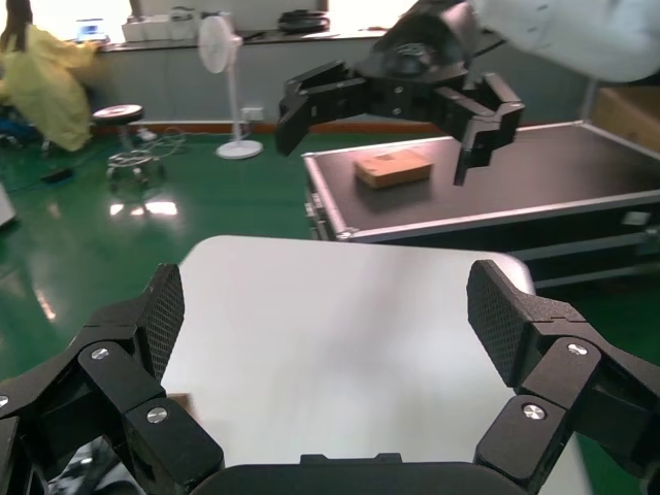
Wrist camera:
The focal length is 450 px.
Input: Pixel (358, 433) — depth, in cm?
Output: 50.4 centimetres
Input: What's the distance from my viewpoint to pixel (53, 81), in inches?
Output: 125.4 inches
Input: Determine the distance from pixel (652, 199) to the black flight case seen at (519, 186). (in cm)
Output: 40.0 centimetres
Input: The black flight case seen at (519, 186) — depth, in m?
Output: 1.640 metres
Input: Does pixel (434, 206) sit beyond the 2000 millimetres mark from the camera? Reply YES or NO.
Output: NO
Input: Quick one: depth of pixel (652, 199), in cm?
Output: 153.8 centimetres
